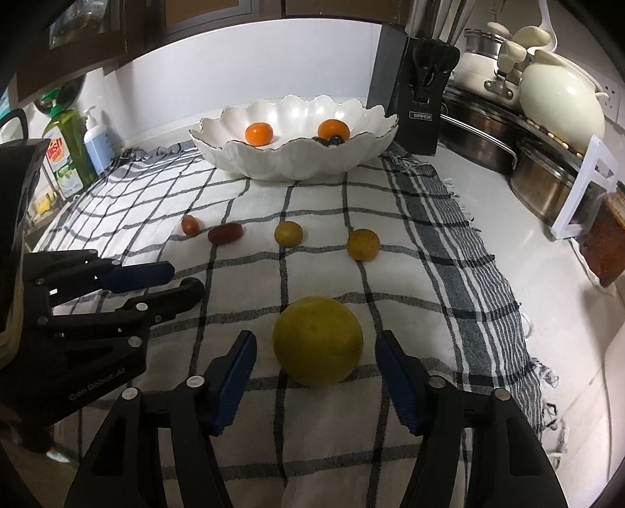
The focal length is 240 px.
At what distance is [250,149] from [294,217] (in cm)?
7.8

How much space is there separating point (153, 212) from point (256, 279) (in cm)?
19.0

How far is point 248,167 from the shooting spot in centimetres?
22.4

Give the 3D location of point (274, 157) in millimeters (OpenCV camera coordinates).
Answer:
(-39, -103, 206)

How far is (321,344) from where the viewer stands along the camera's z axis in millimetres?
104

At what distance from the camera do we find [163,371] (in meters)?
0.126

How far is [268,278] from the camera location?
0.584 feet

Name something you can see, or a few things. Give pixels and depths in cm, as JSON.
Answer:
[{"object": "white scalloped bowl", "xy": [273, 160], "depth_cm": 21.1}, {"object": "large yellow-green fruit", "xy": [317, 340], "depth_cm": 10.4}, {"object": "black knife block", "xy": [423, 98], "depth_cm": 27.5}]

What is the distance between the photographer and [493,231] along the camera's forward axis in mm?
219

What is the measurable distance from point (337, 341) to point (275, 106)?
1.416ft

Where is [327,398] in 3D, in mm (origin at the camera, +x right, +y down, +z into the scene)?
(7, 73, 121)

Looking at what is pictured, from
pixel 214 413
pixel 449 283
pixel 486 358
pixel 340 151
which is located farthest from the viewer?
pixel 340 151

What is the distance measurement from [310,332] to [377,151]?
224 mm

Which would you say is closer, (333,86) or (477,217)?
(477,217)

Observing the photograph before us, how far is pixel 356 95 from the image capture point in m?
0.415

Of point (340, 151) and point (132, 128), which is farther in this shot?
point (132, 128)

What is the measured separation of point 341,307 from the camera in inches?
4.62

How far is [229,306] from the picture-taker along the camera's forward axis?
0.162 meters
